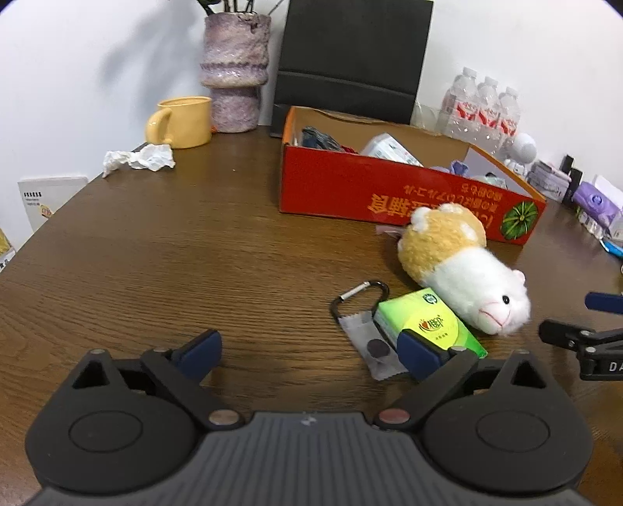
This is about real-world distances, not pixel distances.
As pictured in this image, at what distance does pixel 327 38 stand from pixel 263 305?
469mm

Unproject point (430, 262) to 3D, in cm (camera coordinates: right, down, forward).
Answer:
(8.7, 0.1, 19.9)

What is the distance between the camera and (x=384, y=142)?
30.4cm

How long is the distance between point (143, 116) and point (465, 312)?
76.4cm

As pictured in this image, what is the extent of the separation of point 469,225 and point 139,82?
74.3 cm

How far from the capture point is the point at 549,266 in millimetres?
291

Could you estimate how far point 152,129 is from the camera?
1.165 feet

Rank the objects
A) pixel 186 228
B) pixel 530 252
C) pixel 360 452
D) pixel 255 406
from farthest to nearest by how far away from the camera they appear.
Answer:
pixel 530 252
pixel 186 228
pixel 255 406
pixel 360 452

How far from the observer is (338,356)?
0.169 meters

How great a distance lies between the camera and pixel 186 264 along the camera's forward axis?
21.6cm

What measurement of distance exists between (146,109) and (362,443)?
0.776 metres

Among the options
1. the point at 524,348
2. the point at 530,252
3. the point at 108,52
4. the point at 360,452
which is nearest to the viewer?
the point at 360,452

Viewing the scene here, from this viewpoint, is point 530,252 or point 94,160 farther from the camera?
point 94,160

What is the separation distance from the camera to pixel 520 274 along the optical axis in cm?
18.2

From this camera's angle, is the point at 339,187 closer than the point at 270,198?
Yes

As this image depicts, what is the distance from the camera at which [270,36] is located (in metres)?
0.464

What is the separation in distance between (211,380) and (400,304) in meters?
0.126

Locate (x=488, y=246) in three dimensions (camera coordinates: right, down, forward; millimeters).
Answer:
(212, -17, 299)

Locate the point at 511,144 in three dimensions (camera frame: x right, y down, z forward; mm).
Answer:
(496, -286, 545)

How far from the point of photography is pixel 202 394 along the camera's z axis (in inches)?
2.68

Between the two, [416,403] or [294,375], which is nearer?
[416,403]

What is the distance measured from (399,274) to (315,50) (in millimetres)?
424

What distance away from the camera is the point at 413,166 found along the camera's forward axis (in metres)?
0.251
